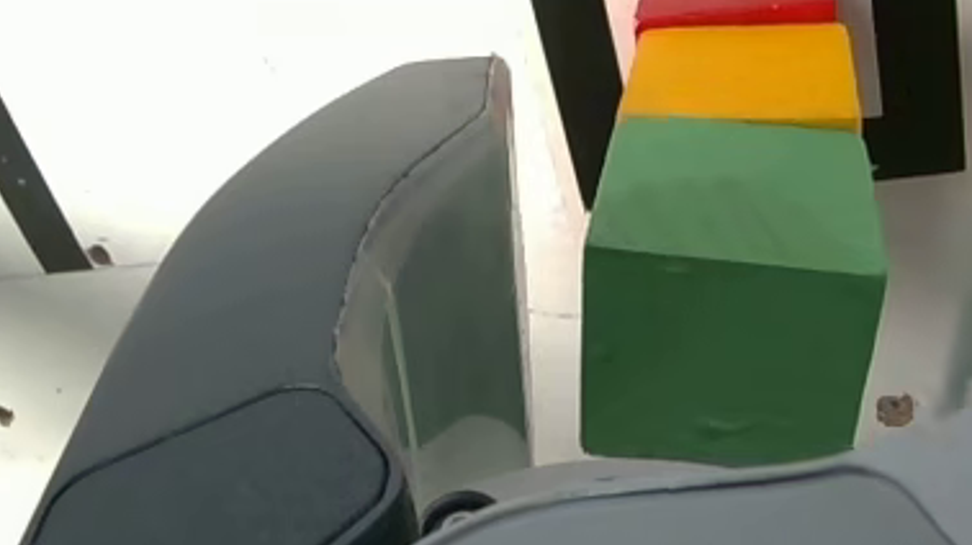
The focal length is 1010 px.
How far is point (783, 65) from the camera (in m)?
0.179
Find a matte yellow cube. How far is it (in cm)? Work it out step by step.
Pixel: (788, 75)
Edges: (631, 77), (855, 77)
Apparent size = 855 - 631 = 224 px
Physical size ≈ 3.9 cm
Distance = focal length × physical size / apparent size = 1010 × 3.9 / 224 = 17.6 cm
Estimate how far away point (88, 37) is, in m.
0.286
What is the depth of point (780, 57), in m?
0.182
